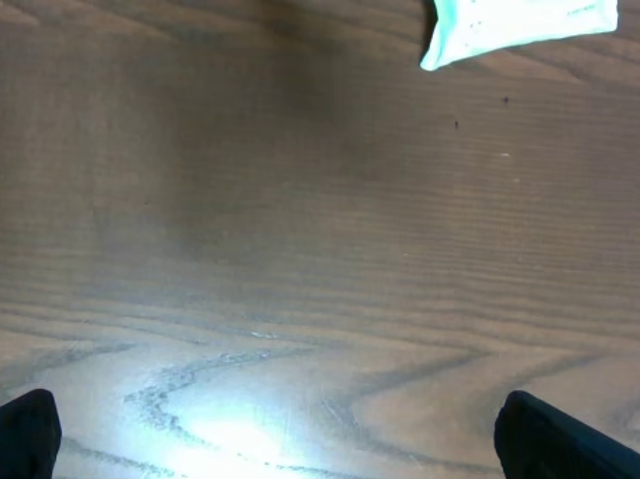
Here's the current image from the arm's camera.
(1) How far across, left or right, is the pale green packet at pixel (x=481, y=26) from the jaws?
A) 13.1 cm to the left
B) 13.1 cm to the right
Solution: B) 13.1 cm to the right
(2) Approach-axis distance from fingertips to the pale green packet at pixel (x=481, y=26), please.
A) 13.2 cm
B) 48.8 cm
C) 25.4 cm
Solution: C) 25.4 cm
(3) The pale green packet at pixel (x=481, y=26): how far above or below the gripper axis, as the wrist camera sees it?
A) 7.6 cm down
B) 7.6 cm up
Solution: B) 7.6 cm up
